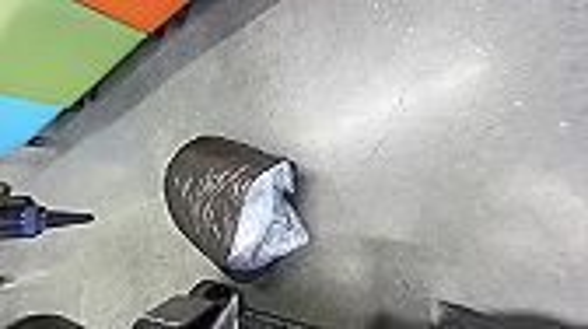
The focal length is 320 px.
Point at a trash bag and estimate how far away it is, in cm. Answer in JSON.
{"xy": [229, 183], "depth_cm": 67.7}
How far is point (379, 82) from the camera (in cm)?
71.5
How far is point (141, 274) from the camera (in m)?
1.138
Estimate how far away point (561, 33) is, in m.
0.549
